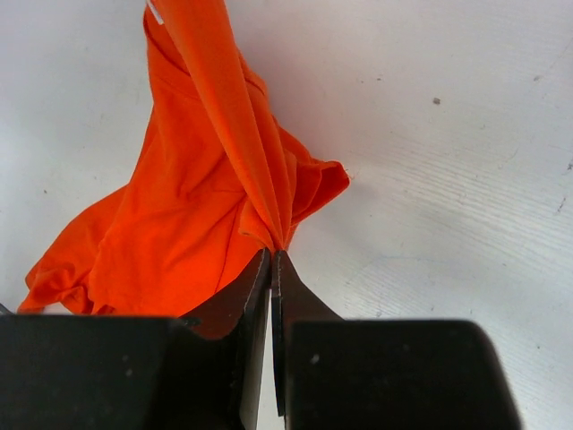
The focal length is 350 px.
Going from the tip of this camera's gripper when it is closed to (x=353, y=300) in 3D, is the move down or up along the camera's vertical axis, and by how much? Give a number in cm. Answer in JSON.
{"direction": "down", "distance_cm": 6.0}

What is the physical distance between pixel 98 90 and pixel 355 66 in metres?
0.345

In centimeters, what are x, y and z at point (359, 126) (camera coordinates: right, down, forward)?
(6.8, -8.8, 33.0)

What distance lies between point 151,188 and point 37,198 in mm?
256

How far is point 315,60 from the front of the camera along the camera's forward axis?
346 millimetres

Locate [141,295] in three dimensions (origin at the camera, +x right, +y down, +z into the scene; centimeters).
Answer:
(-17.0, 8.8, 41.0)

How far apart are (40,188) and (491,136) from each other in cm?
58.2

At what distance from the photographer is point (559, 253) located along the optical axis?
270 millimetres

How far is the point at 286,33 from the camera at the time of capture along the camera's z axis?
14.06 inches

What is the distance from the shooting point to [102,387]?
0.030 m

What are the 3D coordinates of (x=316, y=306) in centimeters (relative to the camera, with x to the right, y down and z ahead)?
(0.7, 2.2, 8.8)

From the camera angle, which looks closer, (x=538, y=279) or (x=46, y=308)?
(x=538, y=279)

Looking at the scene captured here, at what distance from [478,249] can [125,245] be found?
36.4 cm

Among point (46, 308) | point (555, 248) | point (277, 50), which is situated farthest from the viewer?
point (46, 308)

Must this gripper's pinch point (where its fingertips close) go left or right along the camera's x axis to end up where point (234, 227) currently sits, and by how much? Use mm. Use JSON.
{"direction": "left", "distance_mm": 49}

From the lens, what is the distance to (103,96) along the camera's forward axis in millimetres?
461

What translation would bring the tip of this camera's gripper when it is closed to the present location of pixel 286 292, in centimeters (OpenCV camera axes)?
(0.6, 0.4, -5.2)

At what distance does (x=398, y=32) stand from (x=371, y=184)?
5.48 inches

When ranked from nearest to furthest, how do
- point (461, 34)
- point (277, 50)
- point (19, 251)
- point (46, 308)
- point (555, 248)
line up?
1. point (555, 248)
2. point (461, 34)
3. point (277, 50)
4. point (46, 308)
5. point (19, 251)

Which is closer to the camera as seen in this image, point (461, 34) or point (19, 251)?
point (461, 34)

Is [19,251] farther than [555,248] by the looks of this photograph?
Yes

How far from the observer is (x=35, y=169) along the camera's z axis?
1.705 ft

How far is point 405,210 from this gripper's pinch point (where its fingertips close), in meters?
0.202

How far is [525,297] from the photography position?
0.280m

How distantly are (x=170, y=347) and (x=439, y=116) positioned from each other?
12.67 inches

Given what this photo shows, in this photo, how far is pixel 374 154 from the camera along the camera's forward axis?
32.5 cm

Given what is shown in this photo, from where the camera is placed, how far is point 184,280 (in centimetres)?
39.4
